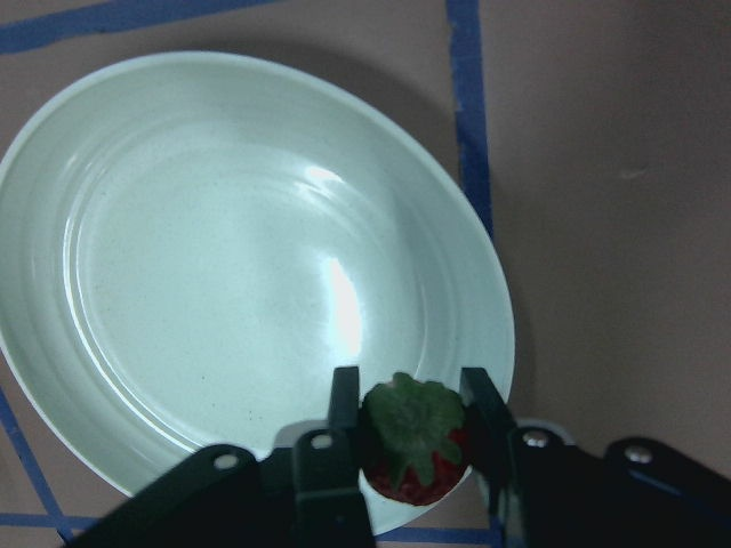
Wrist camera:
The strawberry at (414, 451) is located 27 millimetres from the end effector's fingertips.
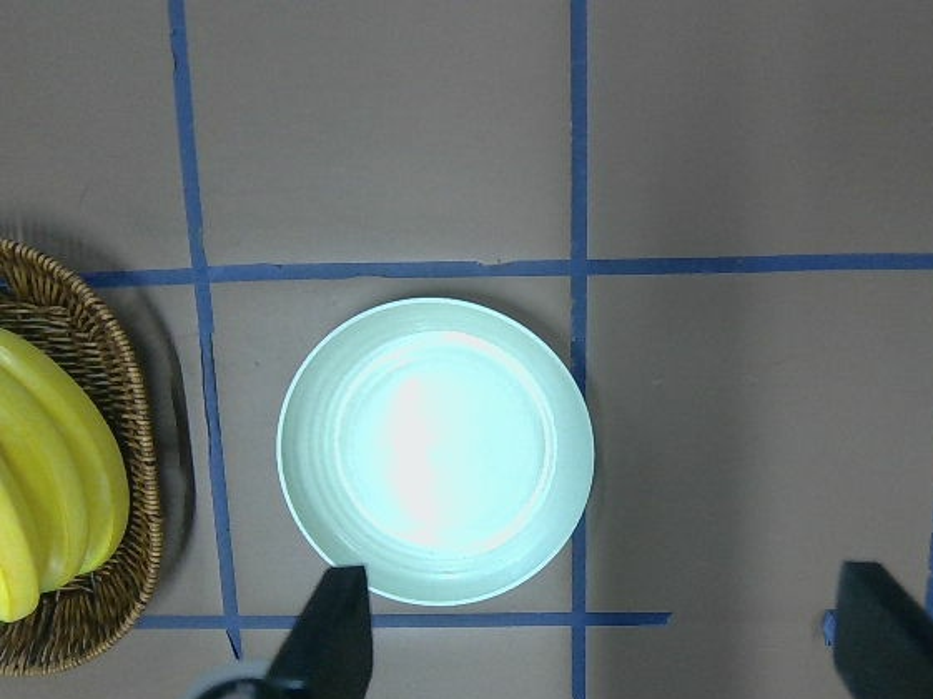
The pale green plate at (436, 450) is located 347 millimetres from the end effector's fingertips.
